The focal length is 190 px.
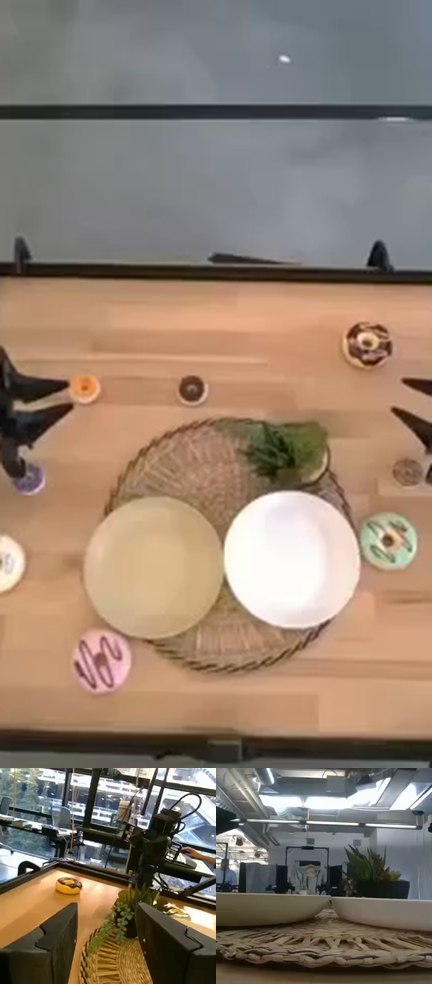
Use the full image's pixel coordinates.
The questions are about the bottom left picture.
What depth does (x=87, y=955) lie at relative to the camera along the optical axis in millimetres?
347

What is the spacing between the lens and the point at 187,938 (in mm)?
68

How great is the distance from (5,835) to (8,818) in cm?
195.5

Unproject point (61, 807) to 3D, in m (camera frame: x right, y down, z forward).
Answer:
(-0.797, -1.167, 3.243)

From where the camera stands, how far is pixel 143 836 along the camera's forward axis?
573 mm

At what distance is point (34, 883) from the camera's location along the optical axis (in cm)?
60.7

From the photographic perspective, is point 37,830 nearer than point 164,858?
No

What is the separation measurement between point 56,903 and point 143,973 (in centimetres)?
28.2

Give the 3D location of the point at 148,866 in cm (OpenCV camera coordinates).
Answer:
(11.8, -2.7, 58.3)

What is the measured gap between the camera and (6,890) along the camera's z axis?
512 millimetres

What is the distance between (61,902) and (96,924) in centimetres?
12.7

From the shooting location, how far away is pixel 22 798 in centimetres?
373.1

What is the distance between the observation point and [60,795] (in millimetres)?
3564

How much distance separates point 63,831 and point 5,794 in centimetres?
241.4

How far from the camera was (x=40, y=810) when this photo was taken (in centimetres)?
371.3

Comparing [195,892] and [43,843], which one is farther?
[43,843]

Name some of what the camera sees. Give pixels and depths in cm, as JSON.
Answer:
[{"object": "brown donut", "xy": [69, 885], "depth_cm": 58.8}]
